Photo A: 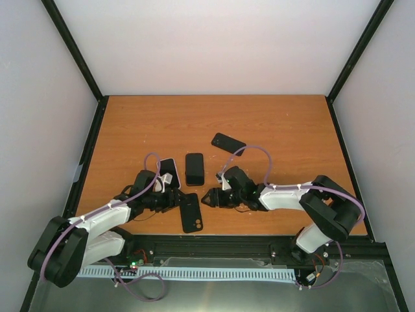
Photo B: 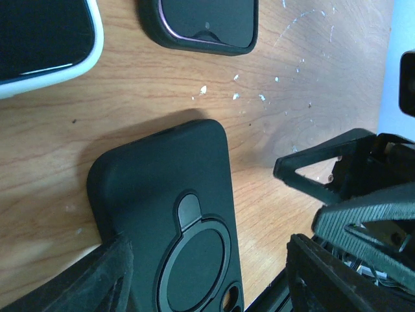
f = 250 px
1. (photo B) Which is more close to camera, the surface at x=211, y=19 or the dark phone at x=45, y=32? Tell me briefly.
The dark phone at x=45, y=32.
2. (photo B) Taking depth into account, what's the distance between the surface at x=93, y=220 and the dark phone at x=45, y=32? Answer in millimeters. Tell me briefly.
Somewhere around 66 millimetres.
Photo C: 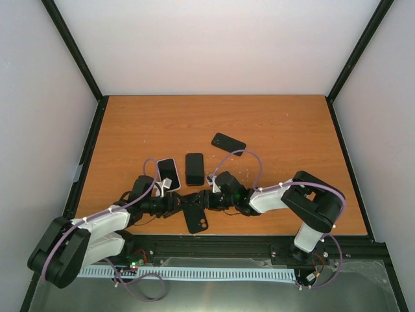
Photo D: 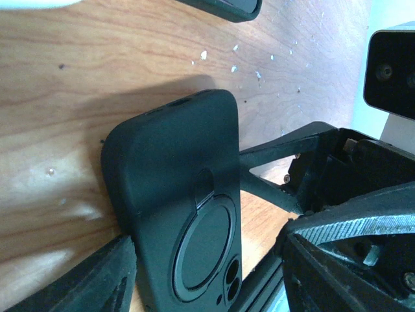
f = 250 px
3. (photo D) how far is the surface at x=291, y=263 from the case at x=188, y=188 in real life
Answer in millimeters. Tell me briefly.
About 48 millimetres apart.
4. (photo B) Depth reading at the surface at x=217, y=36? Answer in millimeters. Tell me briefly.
121 millimetres, roughly.
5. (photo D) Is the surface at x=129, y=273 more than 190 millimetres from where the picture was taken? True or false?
False
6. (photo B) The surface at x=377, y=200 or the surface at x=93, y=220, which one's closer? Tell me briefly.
the surface at x=93, y=220
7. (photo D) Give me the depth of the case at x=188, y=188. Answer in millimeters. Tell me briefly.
Estimated at 108 millimetres.
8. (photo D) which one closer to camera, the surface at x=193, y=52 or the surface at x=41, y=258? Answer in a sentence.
The surface at x=41, y=258 is closer to the camera.
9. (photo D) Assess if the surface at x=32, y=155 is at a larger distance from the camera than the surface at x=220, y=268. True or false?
False
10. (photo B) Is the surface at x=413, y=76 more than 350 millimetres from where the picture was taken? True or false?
False
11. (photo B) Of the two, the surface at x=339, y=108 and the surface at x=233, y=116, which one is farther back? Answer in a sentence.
My answer is the surface at x=339, y=108.
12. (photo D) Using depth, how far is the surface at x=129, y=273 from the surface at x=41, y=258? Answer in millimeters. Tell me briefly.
Straight line: 28 millimetres.
